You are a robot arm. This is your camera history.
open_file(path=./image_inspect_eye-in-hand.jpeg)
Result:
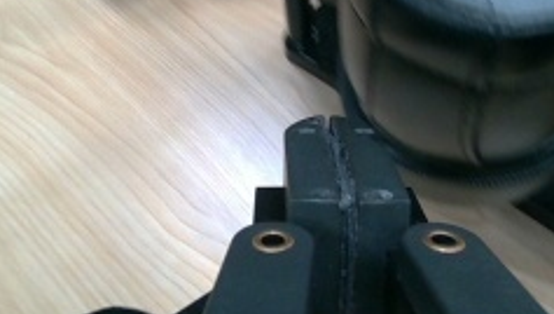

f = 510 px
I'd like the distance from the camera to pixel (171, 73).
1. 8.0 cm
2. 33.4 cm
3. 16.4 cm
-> 2
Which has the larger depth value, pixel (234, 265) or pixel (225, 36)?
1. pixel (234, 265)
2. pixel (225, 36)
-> 2
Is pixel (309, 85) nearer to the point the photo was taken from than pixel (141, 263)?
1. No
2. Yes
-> 1
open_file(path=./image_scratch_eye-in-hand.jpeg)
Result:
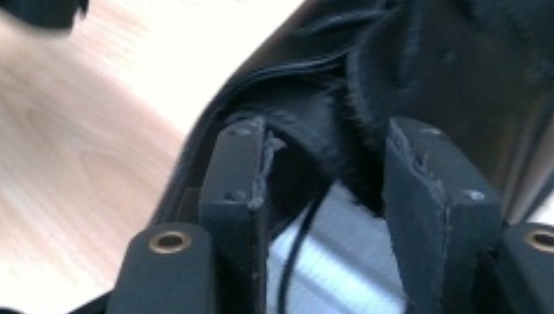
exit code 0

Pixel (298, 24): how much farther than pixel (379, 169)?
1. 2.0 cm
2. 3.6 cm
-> 1
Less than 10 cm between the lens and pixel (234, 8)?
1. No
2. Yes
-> 1
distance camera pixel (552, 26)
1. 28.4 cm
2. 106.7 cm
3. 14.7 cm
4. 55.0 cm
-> 3
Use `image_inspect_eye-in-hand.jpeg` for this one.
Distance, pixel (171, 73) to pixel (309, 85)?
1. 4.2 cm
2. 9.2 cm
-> 2
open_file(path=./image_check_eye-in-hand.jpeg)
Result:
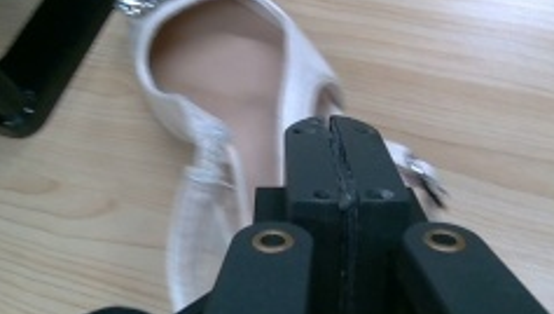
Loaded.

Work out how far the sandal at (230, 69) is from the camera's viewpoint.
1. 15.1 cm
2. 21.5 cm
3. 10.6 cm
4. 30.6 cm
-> 2
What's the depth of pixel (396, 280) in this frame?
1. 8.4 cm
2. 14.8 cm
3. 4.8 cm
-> 1
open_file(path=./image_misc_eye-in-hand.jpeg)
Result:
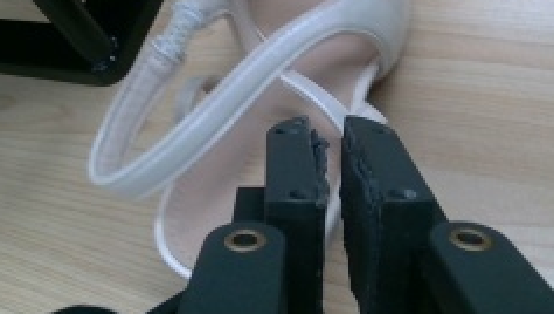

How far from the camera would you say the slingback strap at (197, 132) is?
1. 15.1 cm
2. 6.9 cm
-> 1
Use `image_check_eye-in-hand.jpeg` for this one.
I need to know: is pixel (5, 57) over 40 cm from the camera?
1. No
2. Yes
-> 1
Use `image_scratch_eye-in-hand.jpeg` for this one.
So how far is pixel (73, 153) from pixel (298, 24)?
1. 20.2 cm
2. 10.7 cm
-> 1
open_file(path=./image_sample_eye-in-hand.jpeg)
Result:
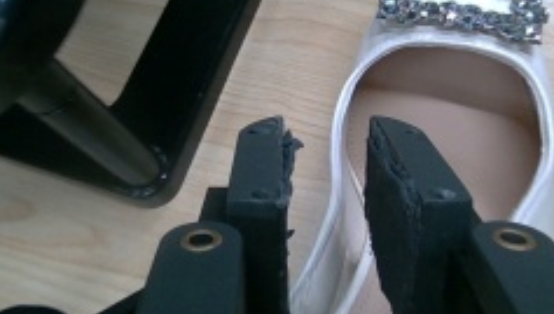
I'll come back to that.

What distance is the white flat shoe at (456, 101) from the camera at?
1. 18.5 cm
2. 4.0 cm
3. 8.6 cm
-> 1
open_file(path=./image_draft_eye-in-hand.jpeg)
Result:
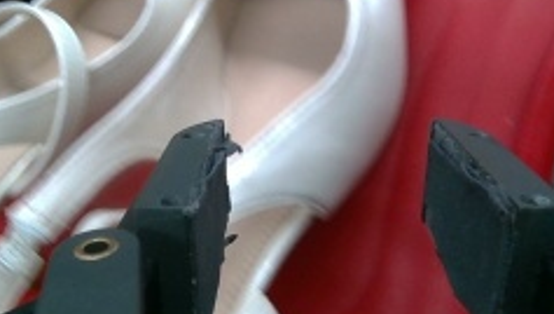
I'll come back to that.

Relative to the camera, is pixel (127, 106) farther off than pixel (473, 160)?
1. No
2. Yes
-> 2
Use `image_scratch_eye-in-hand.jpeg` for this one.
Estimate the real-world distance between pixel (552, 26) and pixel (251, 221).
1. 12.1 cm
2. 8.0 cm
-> 1
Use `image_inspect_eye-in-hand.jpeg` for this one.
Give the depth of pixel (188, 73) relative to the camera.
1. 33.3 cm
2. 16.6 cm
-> 1
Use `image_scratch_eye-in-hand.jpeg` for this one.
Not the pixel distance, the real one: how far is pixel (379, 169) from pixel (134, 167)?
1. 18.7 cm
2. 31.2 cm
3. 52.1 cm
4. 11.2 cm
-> 1
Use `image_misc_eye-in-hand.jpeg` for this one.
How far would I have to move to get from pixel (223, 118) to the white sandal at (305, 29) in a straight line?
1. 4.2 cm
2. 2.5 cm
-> 1
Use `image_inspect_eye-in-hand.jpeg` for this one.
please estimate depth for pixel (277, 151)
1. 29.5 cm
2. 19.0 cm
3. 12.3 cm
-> 1
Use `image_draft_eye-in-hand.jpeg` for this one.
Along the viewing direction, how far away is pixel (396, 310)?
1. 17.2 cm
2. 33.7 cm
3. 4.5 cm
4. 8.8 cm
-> 1
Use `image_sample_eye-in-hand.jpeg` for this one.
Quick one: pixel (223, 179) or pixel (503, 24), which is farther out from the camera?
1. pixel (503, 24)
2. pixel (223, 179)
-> 2
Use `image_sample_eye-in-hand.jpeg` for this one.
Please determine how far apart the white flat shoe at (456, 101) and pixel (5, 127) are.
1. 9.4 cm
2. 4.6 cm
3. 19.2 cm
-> 3
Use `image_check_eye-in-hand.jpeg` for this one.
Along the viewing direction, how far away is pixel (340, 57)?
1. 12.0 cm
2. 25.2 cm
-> 2
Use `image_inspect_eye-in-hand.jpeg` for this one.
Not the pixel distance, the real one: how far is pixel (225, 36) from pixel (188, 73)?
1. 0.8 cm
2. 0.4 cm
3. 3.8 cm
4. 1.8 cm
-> 3
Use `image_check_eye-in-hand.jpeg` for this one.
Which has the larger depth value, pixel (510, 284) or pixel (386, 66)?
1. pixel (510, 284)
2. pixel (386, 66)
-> 2
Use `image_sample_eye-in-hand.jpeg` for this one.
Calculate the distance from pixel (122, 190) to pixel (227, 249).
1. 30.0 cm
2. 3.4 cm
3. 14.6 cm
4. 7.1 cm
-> 3
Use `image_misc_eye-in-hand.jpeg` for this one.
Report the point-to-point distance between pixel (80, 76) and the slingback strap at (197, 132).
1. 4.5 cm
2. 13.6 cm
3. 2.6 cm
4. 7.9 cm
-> 2
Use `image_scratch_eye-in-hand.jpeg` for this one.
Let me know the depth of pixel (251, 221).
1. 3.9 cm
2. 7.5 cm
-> 2
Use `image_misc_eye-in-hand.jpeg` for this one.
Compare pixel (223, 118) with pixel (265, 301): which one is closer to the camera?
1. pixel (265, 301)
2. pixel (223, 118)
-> 1
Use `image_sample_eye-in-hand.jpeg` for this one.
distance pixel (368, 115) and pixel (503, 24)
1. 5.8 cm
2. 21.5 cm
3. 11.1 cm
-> 1
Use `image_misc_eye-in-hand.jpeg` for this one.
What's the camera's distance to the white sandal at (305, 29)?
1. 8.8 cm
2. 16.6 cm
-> 2
